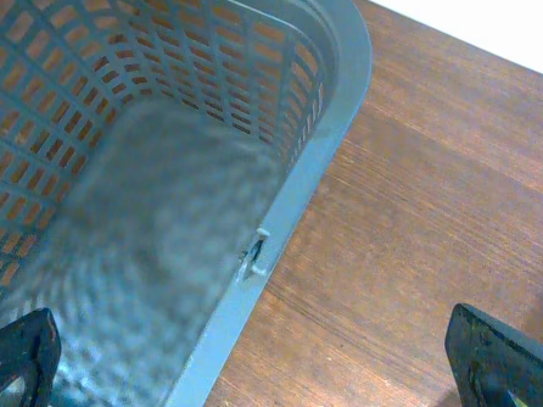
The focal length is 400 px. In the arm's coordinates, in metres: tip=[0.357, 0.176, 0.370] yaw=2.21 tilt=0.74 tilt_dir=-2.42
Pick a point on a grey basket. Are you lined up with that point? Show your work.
Grey basket: at (112, 106)
Going straight down, the gripper lands at: (280, 307)
Gap right in the picture ≈ -0.200 m
Gap up in the picture ≈ 0.232 m
Picture right, in the arm's axes = (cos(yaw), sin(yaw)) = (cos(2.21), sin(2.21)) = (-0.597, 0.803)
Picture up, in the arm's axes = (-sin(yaw), cos(yaw)) = (-0.803, -0.597)
Move = gap right × picture right + gap up × picture up = -0.200 × (-0.597, 0.803) + 0.232 × (-0.803, -0.597) = (-0.067, -0.299) m
Target = tip + move = (0.357, 0.176) + (-0.067, -0.299) = (0.290, -0.123) m
Length of the move = √((-0.067)² + (-0.299)²) = 0.306 m
Lined up (within 0.02 m)? 0.306 ≥ 0.02, so no
